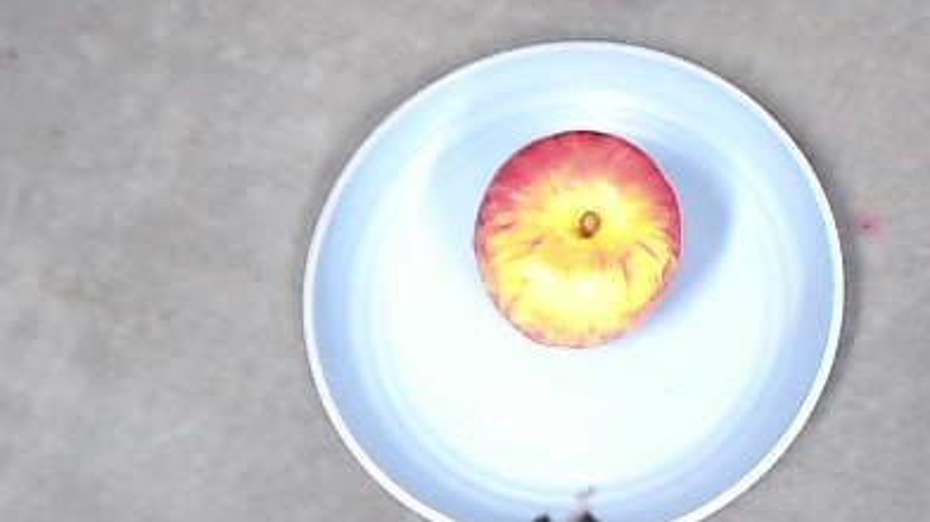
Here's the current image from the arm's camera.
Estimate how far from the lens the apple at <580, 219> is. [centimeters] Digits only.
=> 35.5
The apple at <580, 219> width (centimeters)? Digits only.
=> 7.2
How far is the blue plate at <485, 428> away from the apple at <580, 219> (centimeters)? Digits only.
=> 9.6
